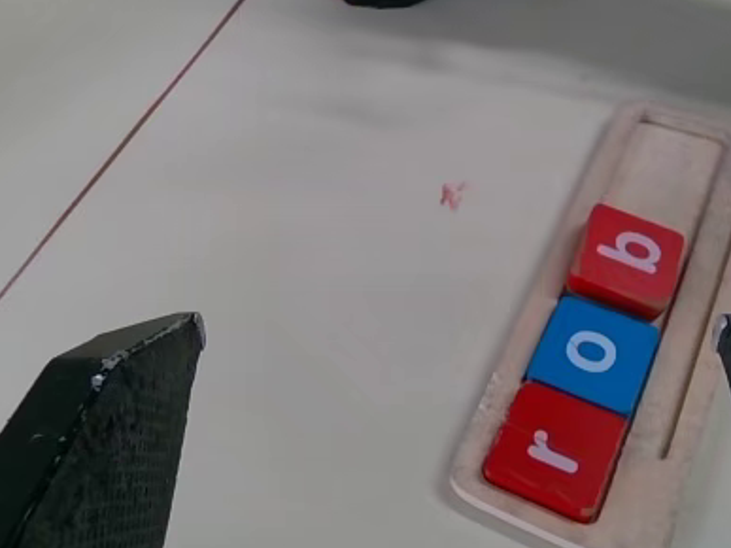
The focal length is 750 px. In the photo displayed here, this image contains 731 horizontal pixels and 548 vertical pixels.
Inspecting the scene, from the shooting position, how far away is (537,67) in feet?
0.956

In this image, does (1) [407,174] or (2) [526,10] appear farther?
(2) [526,10]

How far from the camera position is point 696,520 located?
0.188 metres

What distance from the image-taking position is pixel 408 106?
0.935 feet

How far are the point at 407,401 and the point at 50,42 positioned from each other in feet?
0.746

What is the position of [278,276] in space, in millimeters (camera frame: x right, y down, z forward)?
(-28, 1, 243)

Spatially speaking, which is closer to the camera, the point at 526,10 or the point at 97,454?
the point at 97,454

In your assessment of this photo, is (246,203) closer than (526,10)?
Yes

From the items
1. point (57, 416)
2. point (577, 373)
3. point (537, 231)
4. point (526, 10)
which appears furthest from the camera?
point (526, 10)

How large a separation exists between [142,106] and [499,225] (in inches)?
5.82

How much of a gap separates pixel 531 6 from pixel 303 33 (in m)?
0.097

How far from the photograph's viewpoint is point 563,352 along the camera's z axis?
0.211 meters

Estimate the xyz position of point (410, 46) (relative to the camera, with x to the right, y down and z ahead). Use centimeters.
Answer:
(1.9, -9.3, 30.6)

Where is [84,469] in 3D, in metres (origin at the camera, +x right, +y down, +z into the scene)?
(-0.025, 0.018, 0.068)

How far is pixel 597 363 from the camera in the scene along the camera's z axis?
0.682 ft

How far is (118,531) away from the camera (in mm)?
74

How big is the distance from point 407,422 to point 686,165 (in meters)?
0.135

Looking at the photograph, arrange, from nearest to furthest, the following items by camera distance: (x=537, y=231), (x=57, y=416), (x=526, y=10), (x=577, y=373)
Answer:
(x=57, y=416) → (x=577, y=373) → (x=537, y=231) → (x=526, y=10)

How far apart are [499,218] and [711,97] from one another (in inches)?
3.95

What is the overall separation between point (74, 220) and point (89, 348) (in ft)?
0.645

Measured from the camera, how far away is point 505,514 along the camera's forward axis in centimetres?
19.1

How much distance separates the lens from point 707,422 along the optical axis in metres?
0.203

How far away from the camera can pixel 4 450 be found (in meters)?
0.067
